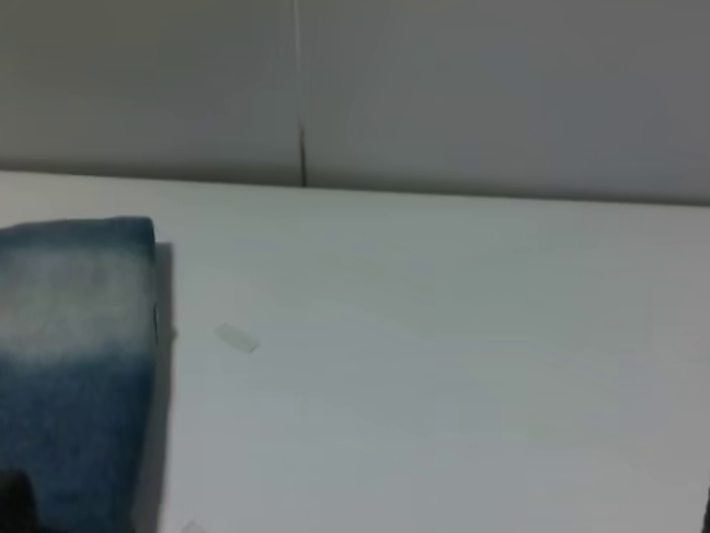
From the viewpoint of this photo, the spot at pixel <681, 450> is 509 mm away.
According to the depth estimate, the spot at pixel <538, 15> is 563 mm from the camera.
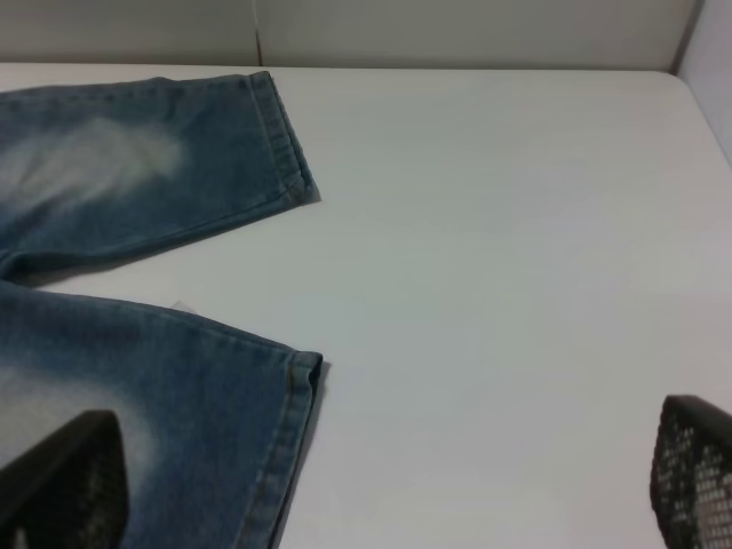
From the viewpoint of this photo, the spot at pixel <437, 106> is 635 mm away.
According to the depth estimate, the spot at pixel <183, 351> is 442 mm from the camera.
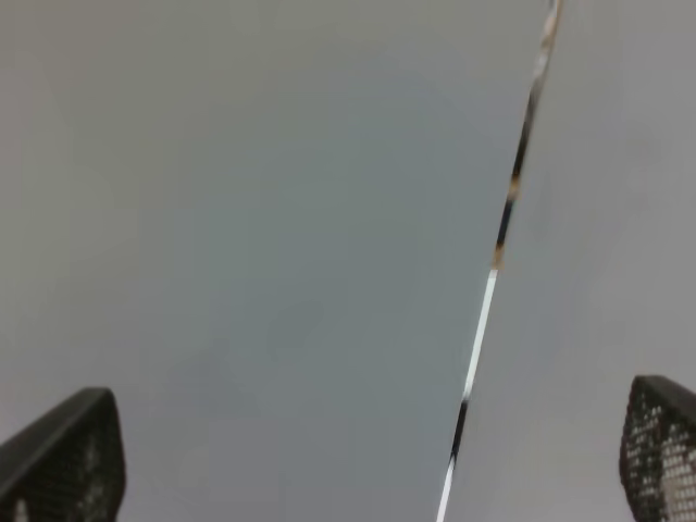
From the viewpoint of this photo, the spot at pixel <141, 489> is 331 mm away.
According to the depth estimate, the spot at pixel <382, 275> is 297 mm from the camera.
